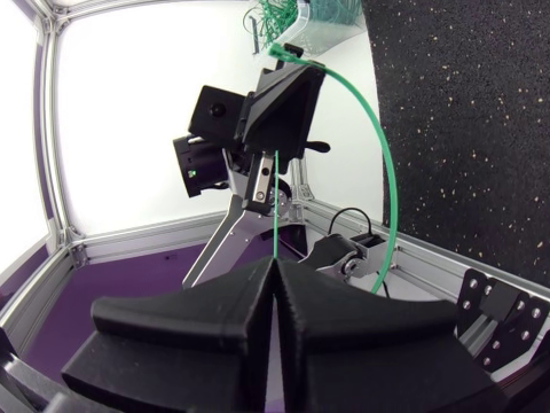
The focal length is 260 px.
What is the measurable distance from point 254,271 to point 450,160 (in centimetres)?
37.7

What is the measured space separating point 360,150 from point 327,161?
0.149 m

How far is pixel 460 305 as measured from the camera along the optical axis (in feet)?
1.018

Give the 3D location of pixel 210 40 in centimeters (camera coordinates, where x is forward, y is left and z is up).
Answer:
(65.0, 19.7, 49.3)

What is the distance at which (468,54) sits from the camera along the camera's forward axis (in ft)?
0.795

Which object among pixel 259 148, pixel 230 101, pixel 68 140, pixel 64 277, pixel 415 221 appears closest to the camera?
pixel 259 148

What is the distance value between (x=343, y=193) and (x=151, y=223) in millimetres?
547

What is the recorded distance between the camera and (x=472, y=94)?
0.261 m

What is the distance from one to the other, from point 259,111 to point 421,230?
378mm

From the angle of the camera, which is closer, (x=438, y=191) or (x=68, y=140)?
(x=438, y=191)

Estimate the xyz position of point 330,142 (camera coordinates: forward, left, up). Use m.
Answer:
(0.654, -0.145, 0.165)

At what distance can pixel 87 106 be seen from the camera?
1.846 ft

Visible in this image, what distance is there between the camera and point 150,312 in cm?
4.1

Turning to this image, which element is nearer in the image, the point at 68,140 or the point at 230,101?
the point at 230,101

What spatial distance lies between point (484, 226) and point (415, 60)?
28.5 cm

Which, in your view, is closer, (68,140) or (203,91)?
(203,91)

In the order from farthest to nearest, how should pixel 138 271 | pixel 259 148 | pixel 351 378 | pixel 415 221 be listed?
pixel 138 271, pixel 415 221, pixel 259 148, pixel 351 378

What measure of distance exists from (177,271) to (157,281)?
0.252m

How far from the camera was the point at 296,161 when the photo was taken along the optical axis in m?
0.802

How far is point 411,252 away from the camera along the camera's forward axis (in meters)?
0.420

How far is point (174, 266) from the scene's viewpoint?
2.701m

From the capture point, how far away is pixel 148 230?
2.205 feet

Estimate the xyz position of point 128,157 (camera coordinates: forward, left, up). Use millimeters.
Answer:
(647, 414, 133)
